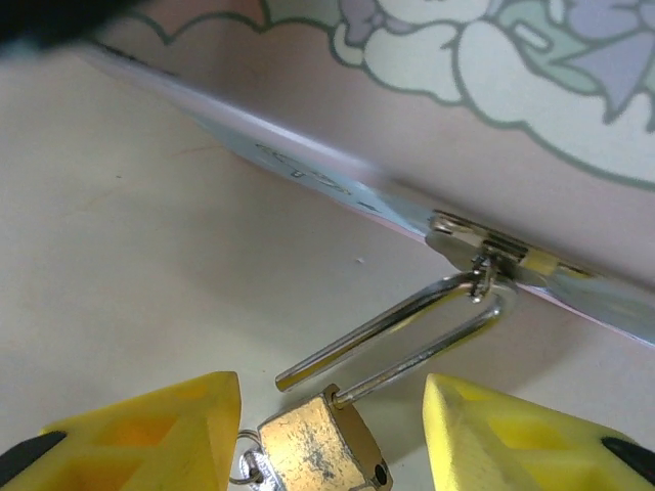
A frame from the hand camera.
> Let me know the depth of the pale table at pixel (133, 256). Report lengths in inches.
Looks like 5.3 in.
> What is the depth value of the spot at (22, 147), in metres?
It's roughly 0.148 m from the lens.
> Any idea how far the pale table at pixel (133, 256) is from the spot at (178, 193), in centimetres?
2.6 cm
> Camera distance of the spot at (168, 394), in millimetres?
77 mm.
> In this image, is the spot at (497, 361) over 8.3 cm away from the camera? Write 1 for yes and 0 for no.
1
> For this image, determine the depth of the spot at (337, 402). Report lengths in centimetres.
Looks like 10.8 cm.
